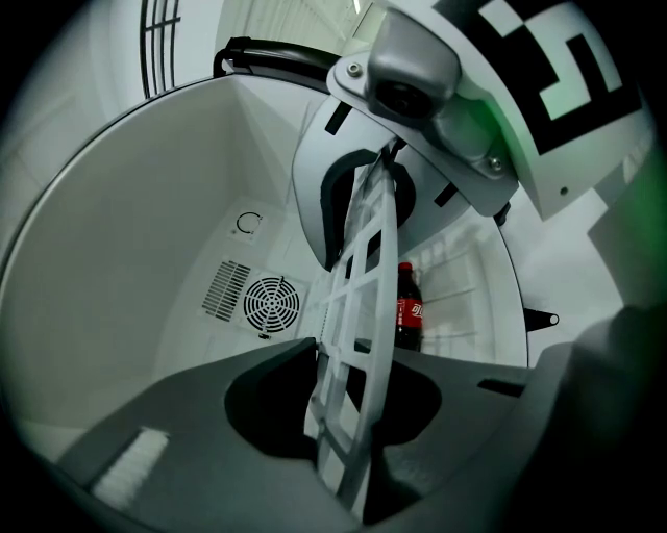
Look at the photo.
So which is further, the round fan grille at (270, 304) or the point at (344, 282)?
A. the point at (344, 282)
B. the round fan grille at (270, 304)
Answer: B. the round fan grille at (270, 304)
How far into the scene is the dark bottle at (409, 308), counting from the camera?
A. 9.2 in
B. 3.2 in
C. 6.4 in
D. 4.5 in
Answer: A. 9.2 in
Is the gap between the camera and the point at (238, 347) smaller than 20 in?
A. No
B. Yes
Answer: B. Yes
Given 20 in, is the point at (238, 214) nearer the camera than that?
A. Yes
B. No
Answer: A. Yes
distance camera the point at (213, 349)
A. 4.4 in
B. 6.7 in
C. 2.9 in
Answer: B. 6.7 in
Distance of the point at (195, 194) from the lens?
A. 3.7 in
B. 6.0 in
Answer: B. 6.0 in
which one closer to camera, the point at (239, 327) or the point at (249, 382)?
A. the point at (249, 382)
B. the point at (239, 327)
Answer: A. the point at (249, 382)
